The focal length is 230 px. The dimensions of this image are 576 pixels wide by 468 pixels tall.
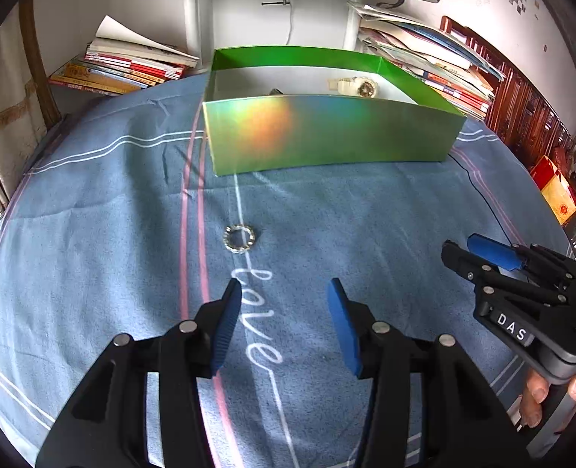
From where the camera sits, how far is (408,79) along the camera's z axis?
9.81 inches

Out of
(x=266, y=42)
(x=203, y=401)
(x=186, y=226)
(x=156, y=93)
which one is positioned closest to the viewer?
(x=203, y=401)

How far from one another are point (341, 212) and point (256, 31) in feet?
1.650

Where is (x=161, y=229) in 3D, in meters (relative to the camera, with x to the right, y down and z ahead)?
(-0.097, -0.003, 0.159)

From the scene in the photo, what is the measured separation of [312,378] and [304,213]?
11.8 centimetres

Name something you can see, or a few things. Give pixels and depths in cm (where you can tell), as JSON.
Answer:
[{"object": "silver beaded ring", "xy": [239, 239]}, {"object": "shiny green box", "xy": [321, 136], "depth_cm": 17.9}, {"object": "cream watch", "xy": [356, 87], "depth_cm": 27.6}]

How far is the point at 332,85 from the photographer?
30.8 centimetres

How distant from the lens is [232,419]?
9.5 cm

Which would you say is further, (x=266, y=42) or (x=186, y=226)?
(x=266, y=42)

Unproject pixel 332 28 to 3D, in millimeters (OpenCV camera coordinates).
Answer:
(113, -496, 386)

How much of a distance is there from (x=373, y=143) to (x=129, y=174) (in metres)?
0.239

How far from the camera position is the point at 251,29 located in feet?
1.220

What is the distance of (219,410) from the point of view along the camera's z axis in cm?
9.7

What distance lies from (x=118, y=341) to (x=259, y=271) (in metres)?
0.100

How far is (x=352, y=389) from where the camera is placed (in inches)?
4.33

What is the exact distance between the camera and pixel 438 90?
0.339 meters

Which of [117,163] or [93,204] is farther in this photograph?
[117,163]

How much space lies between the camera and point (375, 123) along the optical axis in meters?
0.176
